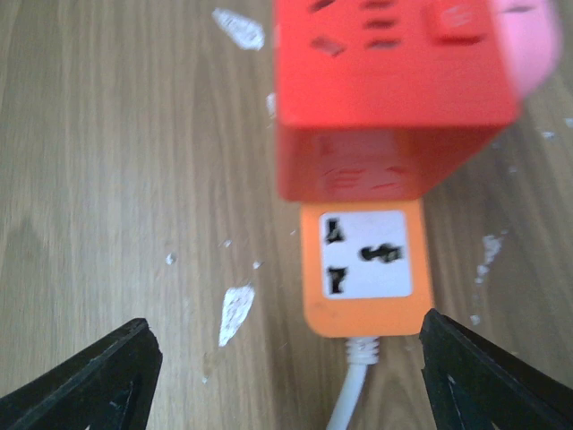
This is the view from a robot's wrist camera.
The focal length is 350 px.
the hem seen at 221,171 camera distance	Not visible
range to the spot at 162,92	189 millimetres
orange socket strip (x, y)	366,269
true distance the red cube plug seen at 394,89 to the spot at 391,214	64 millimetres
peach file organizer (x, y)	Not found
